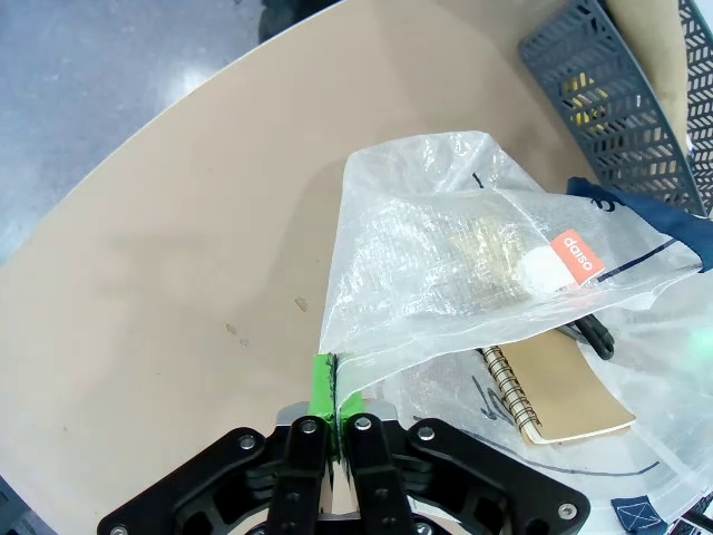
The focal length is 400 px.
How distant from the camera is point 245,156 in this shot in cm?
29.8

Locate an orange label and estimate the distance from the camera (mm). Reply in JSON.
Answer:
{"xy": [574, 254], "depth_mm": 213}

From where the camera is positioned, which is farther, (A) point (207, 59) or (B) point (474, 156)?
(A) point (207, 59)

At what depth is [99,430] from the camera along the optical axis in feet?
0.93

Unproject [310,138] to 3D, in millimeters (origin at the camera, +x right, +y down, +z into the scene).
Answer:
(-37, -107, 308)

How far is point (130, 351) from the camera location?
0.29 meters

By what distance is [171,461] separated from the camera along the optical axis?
0.30m

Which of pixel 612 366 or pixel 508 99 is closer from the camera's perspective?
pixel 612 366

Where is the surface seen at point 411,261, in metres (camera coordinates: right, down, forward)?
(0.028, -0.006, 0.204)

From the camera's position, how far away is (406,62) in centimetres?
32.0

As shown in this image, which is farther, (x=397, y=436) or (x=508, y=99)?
(x=508, y=99)

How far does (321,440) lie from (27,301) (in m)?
0.32

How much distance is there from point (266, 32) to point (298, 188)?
1055mm

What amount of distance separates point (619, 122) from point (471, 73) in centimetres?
14.5

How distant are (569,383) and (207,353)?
27.5 centimetres

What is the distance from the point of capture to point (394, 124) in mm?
323

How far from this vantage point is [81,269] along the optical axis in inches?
10.82

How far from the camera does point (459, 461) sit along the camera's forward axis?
0.293 ft
